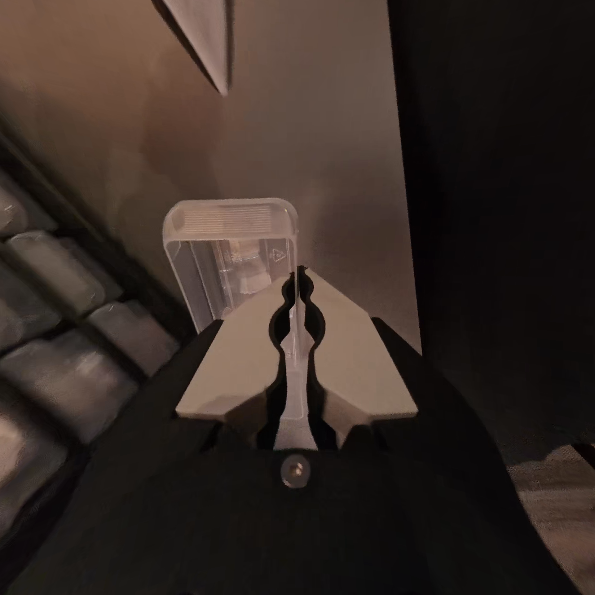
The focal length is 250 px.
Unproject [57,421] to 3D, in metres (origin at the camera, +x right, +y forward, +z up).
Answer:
(-0.112, 0.117, -0.058)

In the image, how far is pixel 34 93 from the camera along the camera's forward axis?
169 millimetres

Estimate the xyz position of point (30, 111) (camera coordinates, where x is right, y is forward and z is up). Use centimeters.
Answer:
(-18.5, 17.3, 12.9)

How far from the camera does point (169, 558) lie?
1.54 inches

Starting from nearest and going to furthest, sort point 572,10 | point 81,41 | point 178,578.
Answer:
point 178,578 < point 572,10 < point 81,41

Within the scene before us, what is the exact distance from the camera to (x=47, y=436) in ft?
0.371

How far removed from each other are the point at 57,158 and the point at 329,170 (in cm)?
19.8

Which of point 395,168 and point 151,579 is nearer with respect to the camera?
point 151,579

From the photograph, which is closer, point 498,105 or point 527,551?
point 527,551

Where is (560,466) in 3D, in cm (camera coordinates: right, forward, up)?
(111.6, 106.1, -72.0)

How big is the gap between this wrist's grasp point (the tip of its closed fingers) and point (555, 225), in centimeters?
16.9

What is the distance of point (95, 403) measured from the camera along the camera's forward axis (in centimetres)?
12.7

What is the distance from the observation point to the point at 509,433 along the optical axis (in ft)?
0.736

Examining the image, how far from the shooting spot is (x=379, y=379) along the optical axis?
7.2 centimetres

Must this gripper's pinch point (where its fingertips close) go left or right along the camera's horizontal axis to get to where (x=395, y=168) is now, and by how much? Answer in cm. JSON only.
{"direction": "right", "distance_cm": 6.3}

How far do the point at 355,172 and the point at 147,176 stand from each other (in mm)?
147

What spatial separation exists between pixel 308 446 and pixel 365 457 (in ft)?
0.771

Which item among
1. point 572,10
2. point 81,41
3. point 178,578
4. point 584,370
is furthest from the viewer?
point 584,370

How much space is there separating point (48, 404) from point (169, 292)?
0.108 meters

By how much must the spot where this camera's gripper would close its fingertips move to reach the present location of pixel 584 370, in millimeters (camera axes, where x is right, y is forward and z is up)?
(218, 37, -71)

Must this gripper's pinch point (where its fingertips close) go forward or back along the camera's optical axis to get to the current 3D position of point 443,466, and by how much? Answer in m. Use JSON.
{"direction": "back", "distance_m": 0.098}

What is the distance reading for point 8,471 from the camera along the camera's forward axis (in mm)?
98

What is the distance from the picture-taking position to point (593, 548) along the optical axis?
1.198 m

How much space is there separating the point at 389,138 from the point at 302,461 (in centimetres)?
17.6

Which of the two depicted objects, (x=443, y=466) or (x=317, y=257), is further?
(x=317, y=257)

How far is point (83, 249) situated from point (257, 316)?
171 millimetres

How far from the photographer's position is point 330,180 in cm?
16.7
